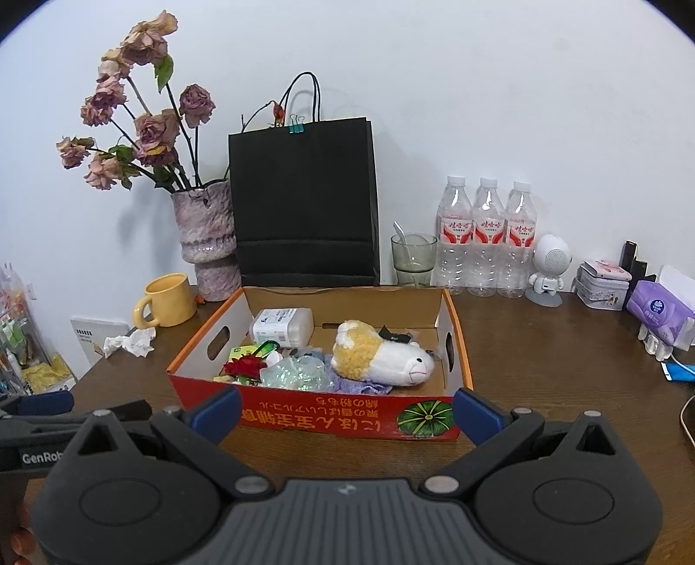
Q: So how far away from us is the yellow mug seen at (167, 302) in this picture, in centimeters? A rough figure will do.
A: 54 centimetres.
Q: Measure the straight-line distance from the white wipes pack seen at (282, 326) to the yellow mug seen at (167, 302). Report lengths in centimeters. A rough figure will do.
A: 26 centimetres.
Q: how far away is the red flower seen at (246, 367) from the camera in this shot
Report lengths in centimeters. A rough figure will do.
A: 37 centimetres.
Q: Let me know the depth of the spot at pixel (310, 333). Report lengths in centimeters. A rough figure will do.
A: 50 centimetres.
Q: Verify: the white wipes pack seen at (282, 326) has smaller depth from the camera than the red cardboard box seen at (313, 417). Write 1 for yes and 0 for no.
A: 0
